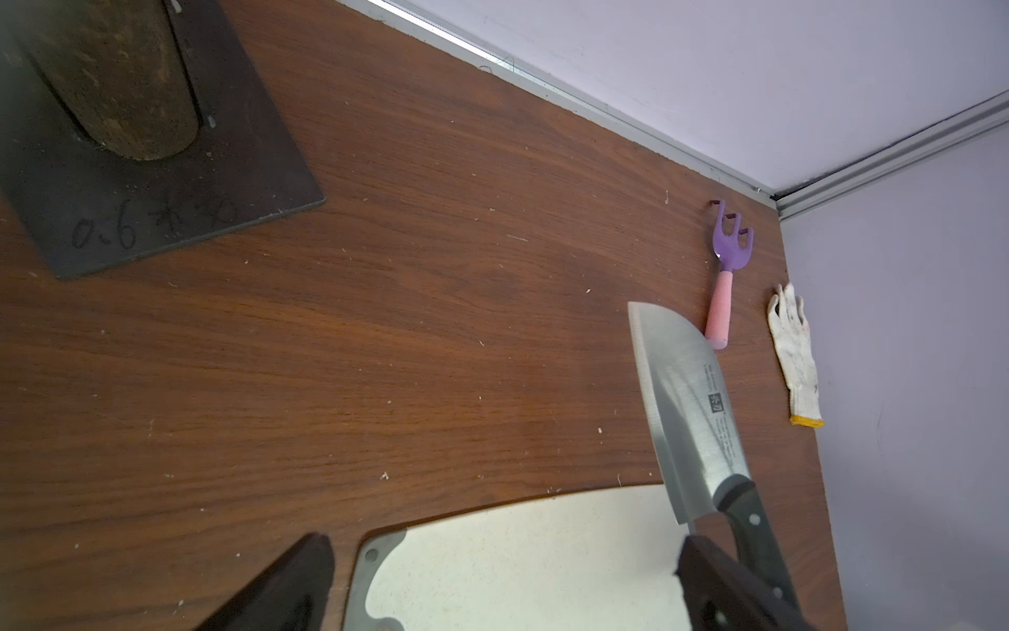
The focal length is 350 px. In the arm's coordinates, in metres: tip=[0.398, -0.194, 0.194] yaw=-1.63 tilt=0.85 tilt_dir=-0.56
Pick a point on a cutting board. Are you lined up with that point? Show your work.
Cutting board: at (565, 561)
Spot straight below the gripper: (383, 472)
Error right in the picture ~ 0.153 m
Error up in the picture ~ -0.073 m
Picture right, in the arm's axes = (cos(yaw), sin(yaw)) = (cos(-1.63), sin(-1.63)) = (-0.059, -0.998)
Picture up, in the arm's axes = (-sin(yaw), cos(yaw)) = (0.998, -0.059)
Move = error right * picture right + error up * picture up = 0.153 * (-0.059, -0.998) + (-0.073) * (0.998, -0.059) = (-0.082, -0.148) m
Goal = tip + move = (0.398, -0.194) + (-0.082, -0.148) = (0.316, -0.342) m
Length of the move = sqrt((-0.082)**2 + (-0.148)**2) = 0.169 m
Lined up (within 0.02 m)? 0.169 >= 0.02, so no
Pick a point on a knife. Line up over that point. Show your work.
Knife: at (691, 424)
Spot straight below the gripper: (383, 472)
Error right in the picture ~ 0.199 m
Error up in the picture ~ 0.030 m
Picture right, in the arm's axes = (cos(yaw), sin(yaw)) = (cos(-1.63), sin(-1.63)) = (-0.059, -0.998)
Picture up, in the arm's axes = (-sin(yaw), cos(yaw)) = (0.998, -0.059)
Move = error right * picture right + error up * picture up = 0.199 * (-0.059, -0.998) + 0.030 * (0.998, -0.059) = (0.018, -0.200) m
Goal = tip + move = (0.398, -0.194) + (0.018, -0.200) = (0.416, -0.394) m
Length of the move = sqrt(0.018**2 + (-0.200)**2) = 0.201 m
Already lined up (within 0.02 m)? 0.201 >= 0.02, so no
